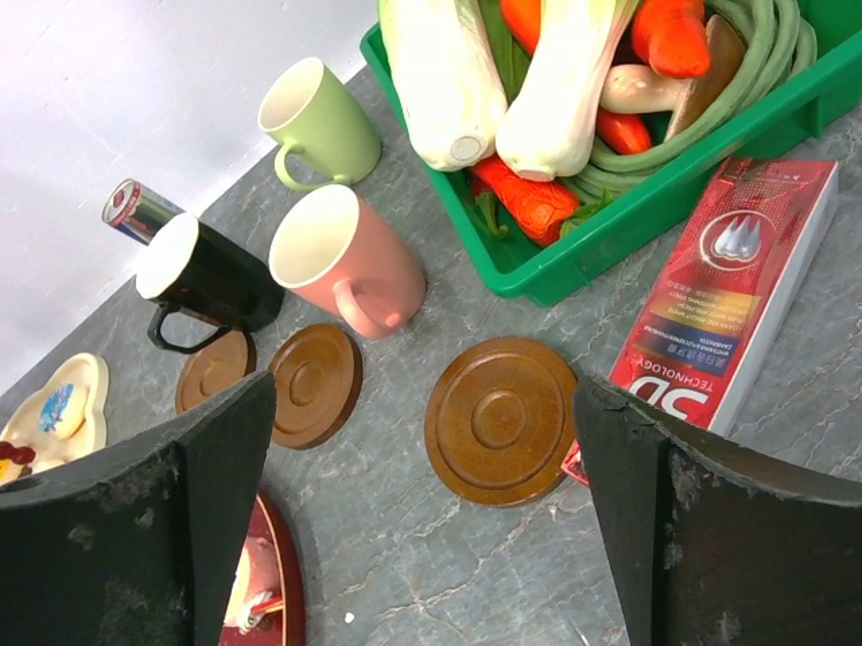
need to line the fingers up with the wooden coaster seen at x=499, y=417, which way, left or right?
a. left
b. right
b
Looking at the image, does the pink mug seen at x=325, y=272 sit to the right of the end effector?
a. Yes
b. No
b
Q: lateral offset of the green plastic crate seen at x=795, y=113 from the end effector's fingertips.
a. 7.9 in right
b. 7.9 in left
a
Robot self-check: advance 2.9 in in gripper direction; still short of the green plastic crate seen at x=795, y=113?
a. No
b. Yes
b
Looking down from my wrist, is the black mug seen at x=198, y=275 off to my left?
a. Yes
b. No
a
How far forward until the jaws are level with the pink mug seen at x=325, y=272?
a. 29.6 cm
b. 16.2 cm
b
